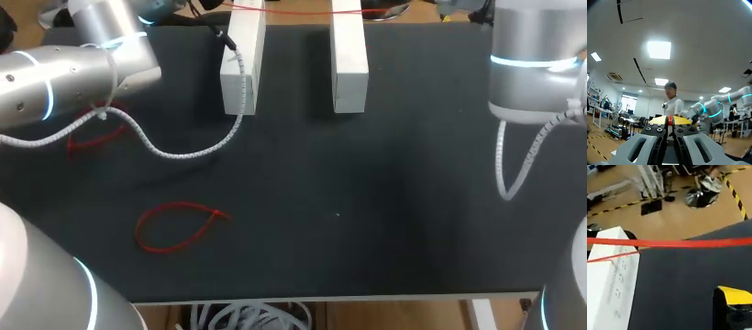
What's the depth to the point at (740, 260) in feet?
around 1.2ft
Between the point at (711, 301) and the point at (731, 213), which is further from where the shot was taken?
the point at (731, 213)
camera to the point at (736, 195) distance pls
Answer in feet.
around 5.3ft
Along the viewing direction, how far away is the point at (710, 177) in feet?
around 5.3ft
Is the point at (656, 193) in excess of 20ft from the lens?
no
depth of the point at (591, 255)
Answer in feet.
around 1.1ft
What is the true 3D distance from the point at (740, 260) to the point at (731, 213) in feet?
around 4.1ft
